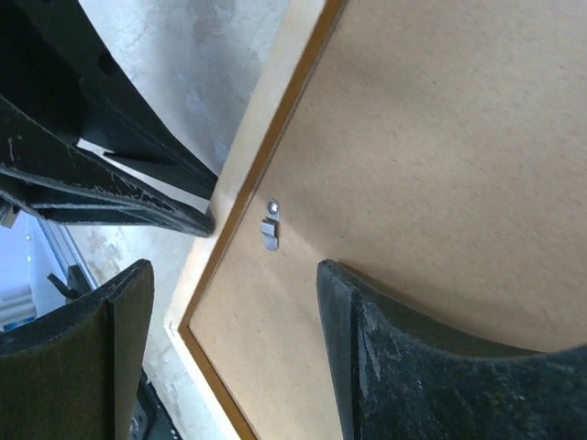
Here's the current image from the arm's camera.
Question: How far past the fingertips, in the pointing direction, is the small metal clip at [271, 220]? No need to be exact.
Answer: Approximately 3 cm.

Question: How far away from the viewer does the board at [441, 178] sit? No need to be exact.
Answer: Its depth is about 11 cm.

Question: How far should the hand move laterally to line up with the board at [441, 178]? No need to be exact.
Answer: Close to 6 cm right.

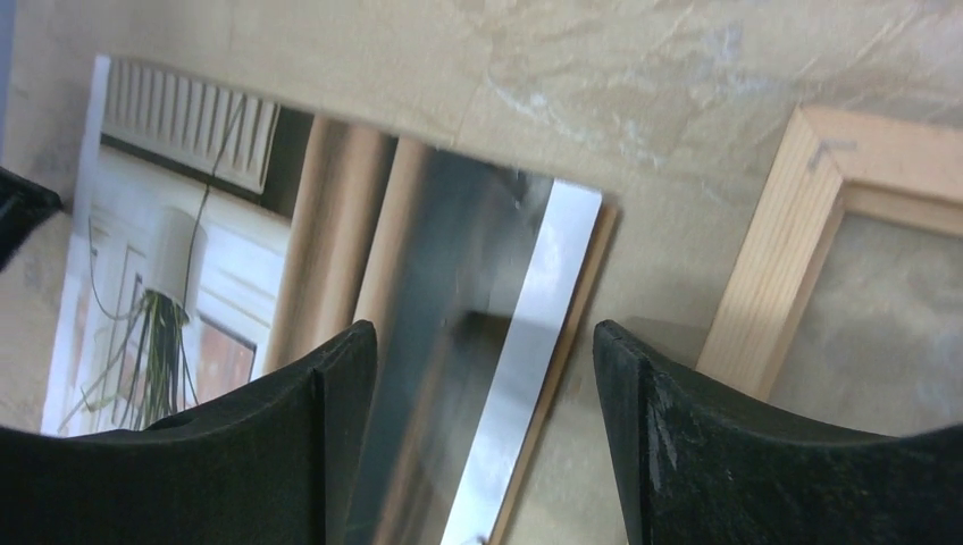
Question: How far away from the viewer does the pane at [871, 377] sit? No need to be exact.
Answer: Its depth is about 12 cm.

Question: How far should the hand move laterally to line up with the pane at [871, 377]? No need to be exact.
Answer: Close to 10 cm right.

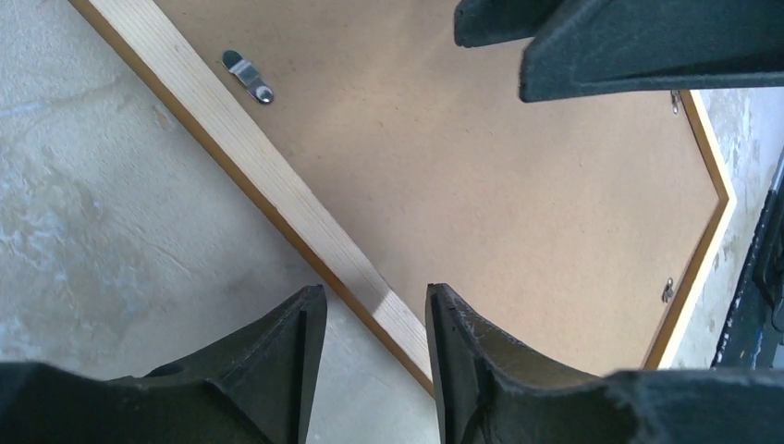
Question: How far away from the viewer does the small metal clip at [238, 65] sit? No need to be exact.
Answer: Its depth is about 15 cm.

Question: How far should the hand move laterally to line up with the small metal clip at [238, 65]? No need to be exact.
Answer: Close to 5 cm left.

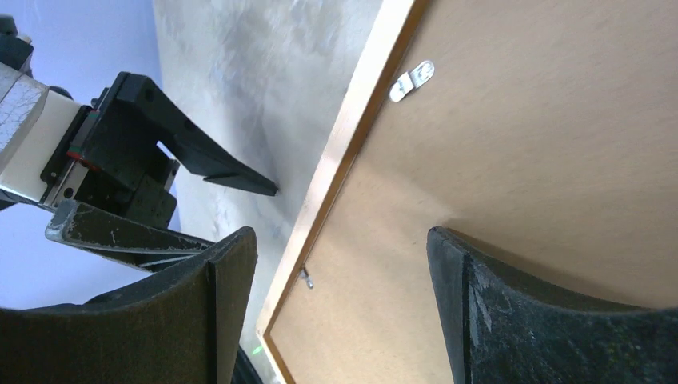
Question: How far away from the viewer does the small metal clip at [412, 79] sit? No need to be exact.
Answer: Its depth is about 14 cm.

Question: How far should the hand move laterally to line up with the small metal clip at [412, 79]? No need to be exact.
Answer: Close to 3 cm right.

